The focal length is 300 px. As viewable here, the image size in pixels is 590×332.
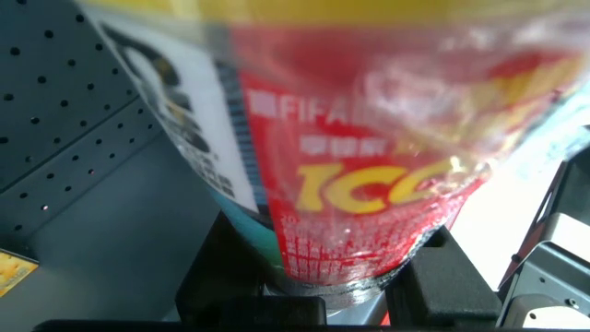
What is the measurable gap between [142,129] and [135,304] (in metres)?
0.17

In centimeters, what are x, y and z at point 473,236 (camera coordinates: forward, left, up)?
(42.3, -25.1, -9.3)

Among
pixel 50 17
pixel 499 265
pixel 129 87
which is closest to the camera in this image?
pixel 50 17

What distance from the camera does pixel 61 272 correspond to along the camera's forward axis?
253mm

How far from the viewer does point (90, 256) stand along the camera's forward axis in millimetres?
261

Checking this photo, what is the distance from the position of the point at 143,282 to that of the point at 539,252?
0.46 metres

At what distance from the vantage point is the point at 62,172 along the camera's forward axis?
27.0cm

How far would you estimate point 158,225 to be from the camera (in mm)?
279

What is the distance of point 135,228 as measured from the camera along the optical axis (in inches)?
10.88

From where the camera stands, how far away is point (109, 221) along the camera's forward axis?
28.0 cm

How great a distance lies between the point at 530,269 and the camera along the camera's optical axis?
0.38 meters

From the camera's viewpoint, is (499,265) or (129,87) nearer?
(129,87)

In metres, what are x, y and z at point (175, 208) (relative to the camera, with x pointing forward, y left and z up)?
(0.288, 0.114, -0.036)

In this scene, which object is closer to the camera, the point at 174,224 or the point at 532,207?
the point at 174,224

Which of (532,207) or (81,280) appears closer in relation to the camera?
(81,280)

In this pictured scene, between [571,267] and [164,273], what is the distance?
0.47m

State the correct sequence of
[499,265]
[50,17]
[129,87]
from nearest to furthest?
1. [50,17]
2. [129,87]
3. [499,265]

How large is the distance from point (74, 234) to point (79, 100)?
12.1 cm

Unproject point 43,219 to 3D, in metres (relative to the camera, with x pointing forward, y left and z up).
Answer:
(0.272, 0.228, -0.044)

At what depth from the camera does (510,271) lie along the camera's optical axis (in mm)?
394

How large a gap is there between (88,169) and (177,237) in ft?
0.37

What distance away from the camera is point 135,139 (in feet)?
1.04

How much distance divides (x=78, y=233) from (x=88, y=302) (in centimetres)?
6.5
